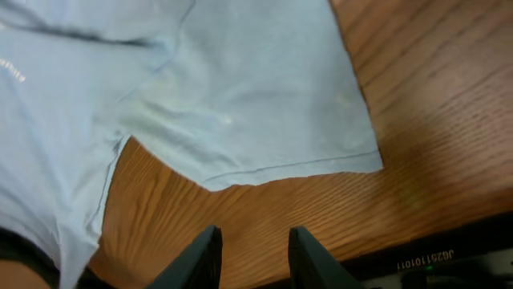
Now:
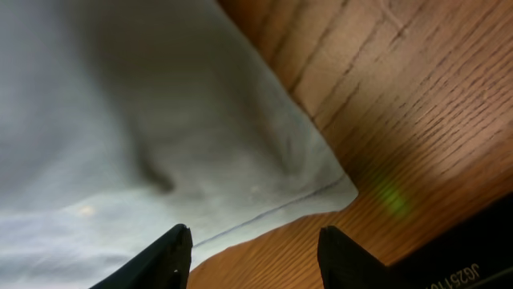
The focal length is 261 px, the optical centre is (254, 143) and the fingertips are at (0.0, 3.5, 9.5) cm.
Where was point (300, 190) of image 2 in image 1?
[348, 151]
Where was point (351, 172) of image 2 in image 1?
[383, 151]
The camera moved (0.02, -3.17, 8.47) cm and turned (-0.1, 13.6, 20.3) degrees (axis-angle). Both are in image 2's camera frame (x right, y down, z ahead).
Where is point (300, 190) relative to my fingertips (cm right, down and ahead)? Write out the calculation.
Match in image 1: (348, 151)
Lens distortion: small
Without the rotation = (348, 151) rotated by (0.1, -13.6, -20.3) degrees = (281, 129)
Parallax in y = 129 − 190 = -61 px
Pixels from centre = 129 − 143 = -14 px
Depth = (focal length × move down − pixels from centre × move ahead) ÷ parallax = (261 × (-3.17) − (-14) × 8.47) ÷ (-61) = (-827.37 − (-118.58)) ÷ (-61) = -708.79 ÷ (-61) = 11.6 cm
Right of the camera = (x − centre x) × depth ÷ focal length = (300 − 254) × 11.6 ÷ 261 = 2.0 cm
Down from the camera = (y − centre y) × depth ÷ focal length = (190 − 143) × 11.6 ÷ 261 = 2.1 cm
From the fingertips = (right, down, depth) − fingertips = (2.0, 2.1, 11.6) − (0.0, 3.5, 9.5) = (2.0, -1.4, 2.1) cm
If I closed now, would that point be between the fingertips? no
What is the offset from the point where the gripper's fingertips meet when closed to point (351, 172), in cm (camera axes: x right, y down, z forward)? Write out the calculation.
Match in image 1: (383, 151)
Lens distortion: small
Without the rotation = (383, 151) rotated by (0.1, -13.6, -20.3) degrees = (309, 119)
Parallax in y = 119 − 172 = -53 px
Pixels from centre = 119 − 143 = -24 px
Depth = (focal length × move down − pixels from centre × move ahead) ÷ parallax = (261 × (-3.17) − (-24) × 8.47) ÷ (-53) = (-827.37 − (-203.28)) ÷ (-53) = -624.09 ÷ (-53) = 11.8 cm
Right of the camera = (x − centre x) × depth ÷ focal length = (351 − 254) × 11.8 ÷ 261 = 4.4 cm
Down from the camera = (y − centre y) × depth ÷ focal length = (172 − 143) × 11.8 ÷ 261 = 1.3 cm
From the fingertips = (right, down, depth) − fingertips = (4.4, 1.3, 11.8) − (0.0, 3.5, 9.5) = (4.4, -2.2, 2.3) cm
If I closed now, would that point be between the fingertips? no
